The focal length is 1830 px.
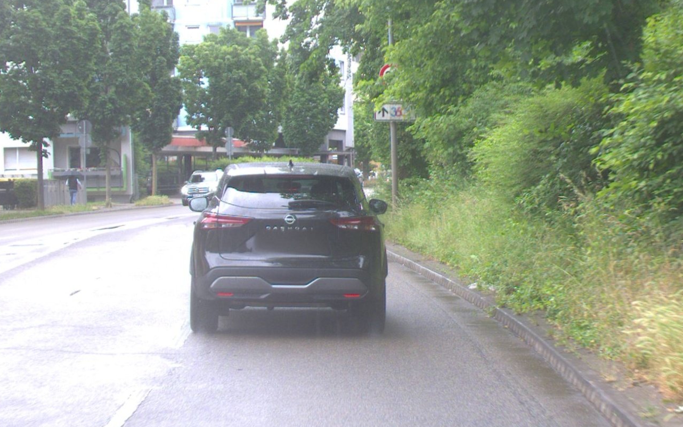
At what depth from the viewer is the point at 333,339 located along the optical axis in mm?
15980

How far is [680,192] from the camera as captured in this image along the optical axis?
47.1 feet

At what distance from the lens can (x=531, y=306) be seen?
18.2 meters

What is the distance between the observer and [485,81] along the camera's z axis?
3508 cm

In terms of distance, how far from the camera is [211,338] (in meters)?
16.3

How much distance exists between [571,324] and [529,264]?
13.7 ft

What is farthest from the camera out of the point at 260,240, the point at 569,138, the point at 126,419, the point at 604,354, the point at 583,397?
the point at 569,138

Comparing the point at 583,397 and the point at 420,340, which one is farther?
the point at 420,340

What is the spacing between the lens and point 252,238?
52.1ft

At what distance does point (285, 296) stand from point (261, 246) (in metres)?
0.50

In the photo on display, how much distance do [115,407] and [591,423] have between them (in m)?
3.01

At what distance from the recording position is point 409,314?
19.5 metres

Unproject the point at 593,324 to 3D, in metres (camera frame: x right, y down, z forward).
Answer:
(2.14, 0.93, 15.48)

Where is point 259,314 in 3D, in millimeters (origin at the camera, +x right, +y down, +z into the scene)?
(-715, 882, 16043)

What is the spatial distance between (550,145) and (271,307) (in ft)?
20.4

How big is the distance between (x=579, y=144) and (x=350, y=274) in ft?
19.1

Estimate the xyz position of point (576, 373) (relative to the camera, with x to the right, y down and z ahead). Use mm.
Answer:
(1783, 1205, 13845)

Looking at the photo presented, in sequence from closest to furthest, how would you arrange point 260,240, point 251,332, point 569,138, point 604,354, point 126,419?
point 126,419
point 604,354
point 260,240
point 251,332
point 569,138

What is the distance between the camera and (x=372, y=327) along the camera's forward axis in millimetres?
15961

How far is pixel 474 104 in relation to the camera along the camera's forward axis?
3520 cm

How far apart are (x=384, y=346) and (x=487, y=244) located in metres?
8.63

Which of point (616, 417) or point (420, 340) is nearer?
point (616, 417)
